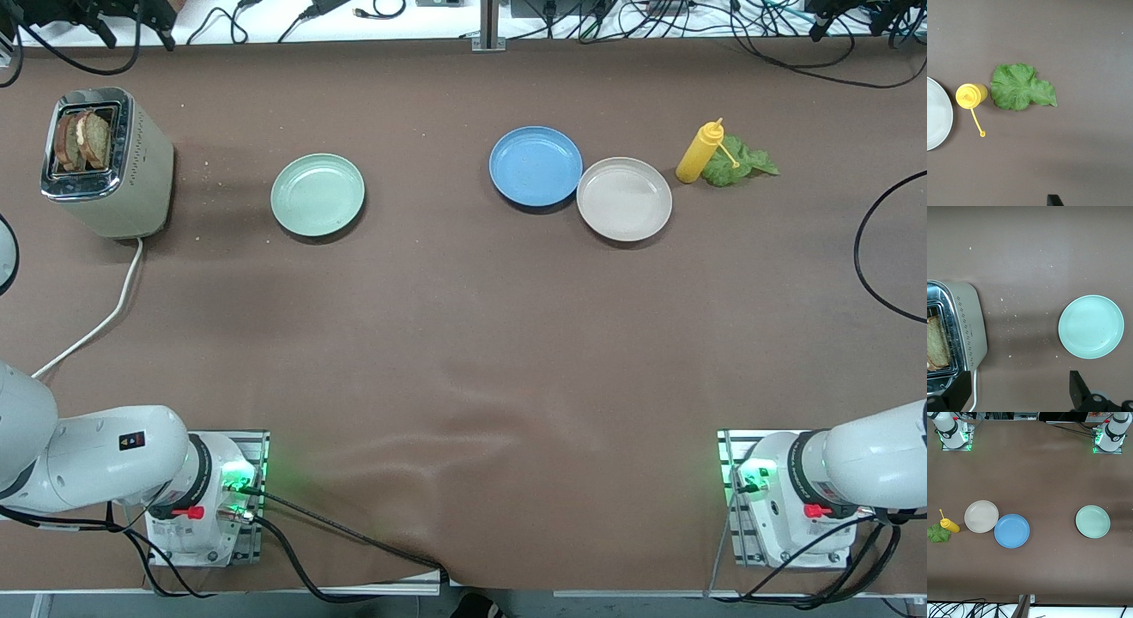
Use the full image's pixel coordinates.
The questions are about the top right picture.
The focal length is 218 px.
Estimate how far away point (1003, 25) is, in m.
0.506
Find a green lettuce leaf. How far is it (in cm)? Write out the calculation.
Position in the image: (1020, 86)
Opposite edges: (990, 88), (1051, 85)
Apparent size = √((1051 − 990)² + (88 − 85)²) = 61 px
Actual size ≈ 14.7 cm
Distance = focal length × actual size / apparent size = 218 × 14.7 / 61 = 52.5 cm
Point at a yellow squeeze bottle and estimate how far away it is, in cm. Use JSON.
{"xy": [970, 96], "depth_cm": 39.0}
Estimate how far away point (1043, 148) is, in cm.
55.6
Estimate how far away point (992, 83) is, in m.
0.525
